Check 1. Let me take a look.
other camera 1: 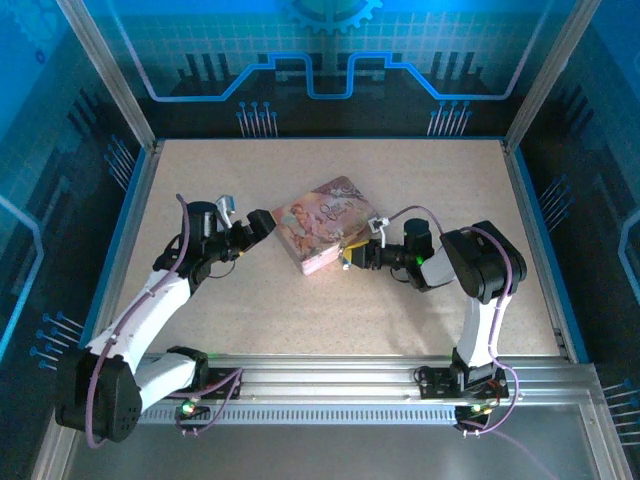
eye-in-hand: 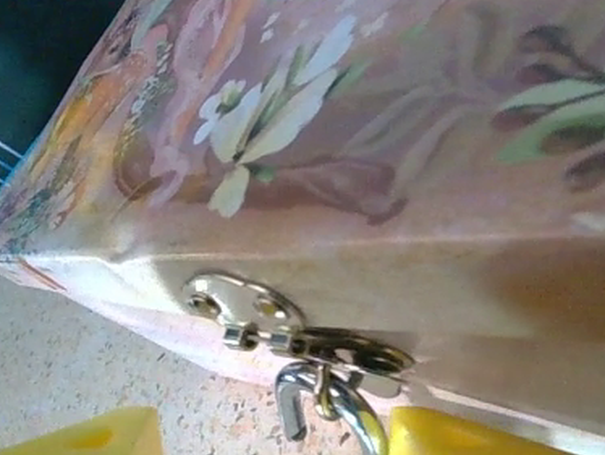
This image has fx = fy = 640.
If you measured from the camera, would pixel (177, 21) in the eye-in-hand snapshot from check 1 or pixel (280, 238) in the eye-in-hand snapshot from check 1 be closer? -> pixel (280, 238) in the eye-in-hand snapshot from check 1
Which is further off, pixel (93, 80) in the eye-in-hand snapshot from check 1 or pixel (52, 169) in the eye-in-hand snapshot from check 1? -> pixel (93, 80) in the eye-in-hand snapshot from check 1
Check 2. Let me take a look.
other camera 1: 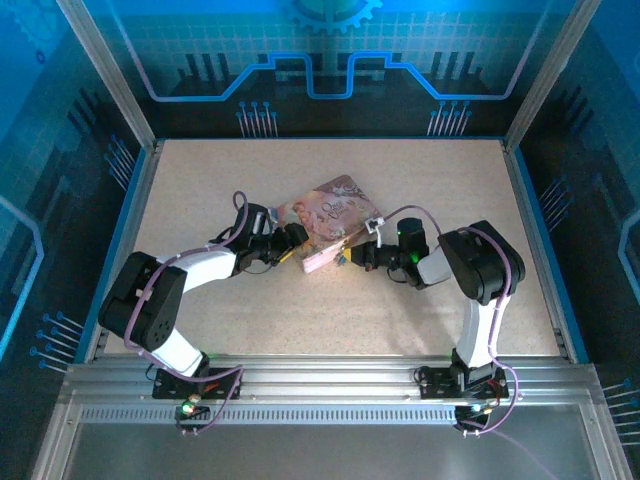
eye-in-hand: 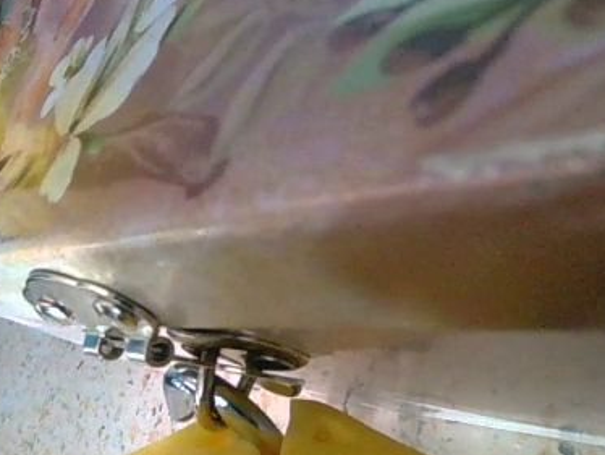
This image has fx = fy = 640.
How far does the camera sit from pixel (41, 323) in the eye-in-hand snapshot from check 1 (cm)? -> 35.4 centimetres
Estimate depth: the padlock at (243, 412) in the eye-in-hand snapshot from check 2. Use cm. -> 8.4 centimetres
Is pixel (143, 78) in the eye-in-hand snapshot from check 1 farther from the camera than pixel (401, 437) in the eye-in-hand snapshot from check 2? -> yes
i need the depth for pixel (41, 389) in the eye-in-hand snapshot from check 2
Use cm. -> 24.0 centimetres
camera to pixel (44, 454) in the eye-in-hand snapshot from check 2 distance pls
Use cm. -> 21.7 centimetres
